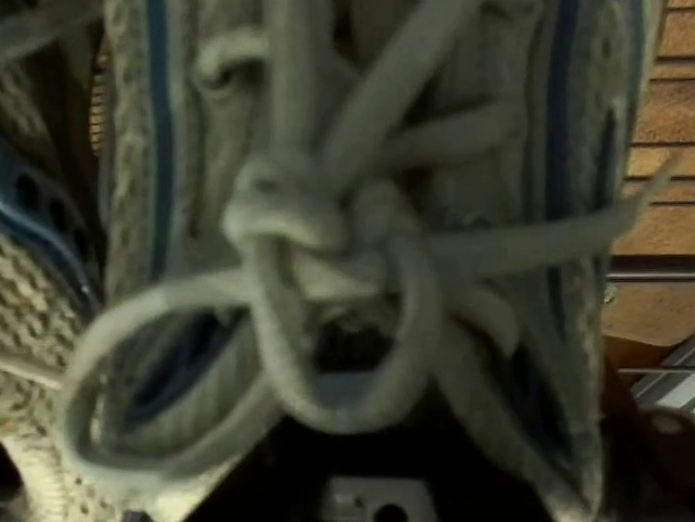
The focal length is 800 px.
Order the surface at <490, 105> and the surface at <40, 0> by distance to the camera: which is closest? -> The surface at <490, 105>.
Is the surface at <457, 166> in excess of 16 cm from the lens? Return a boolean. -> False
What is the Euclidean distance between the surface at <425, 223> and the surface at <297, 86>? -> Around 2.7 cm.
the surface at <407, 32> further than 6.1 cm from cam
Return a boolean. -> True
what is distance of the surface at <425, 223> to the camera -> Around 11.5 cm.
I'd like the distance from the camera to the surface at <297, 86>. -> Around 10.4 cm.
